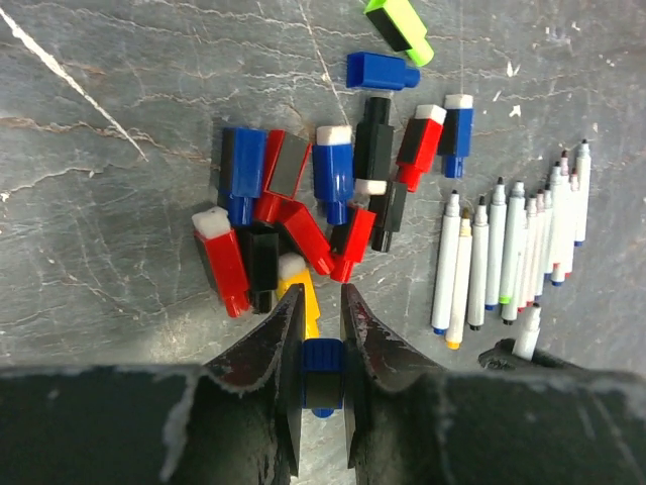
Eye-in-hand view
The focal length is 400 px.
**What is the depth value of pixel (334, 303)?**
0.189 m

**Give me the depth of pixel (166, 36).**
0.122 m

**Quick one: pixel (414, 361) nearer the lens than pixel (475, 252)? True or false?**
true

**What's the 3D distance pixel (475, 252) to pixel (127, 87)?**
0.197 m

